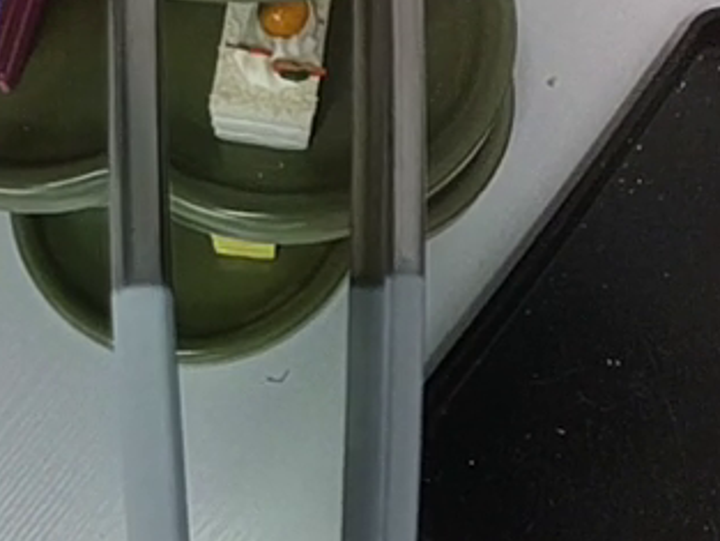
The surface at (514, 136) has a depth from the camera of 383 mm.
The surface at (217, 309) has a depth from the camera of 344 mm.
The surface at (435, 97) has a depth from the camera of 235 mm.
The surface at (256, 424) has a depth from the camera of 342 mm.
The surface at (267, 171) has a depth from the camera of 222 mm.
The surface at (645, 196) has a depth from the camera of 384 mm.
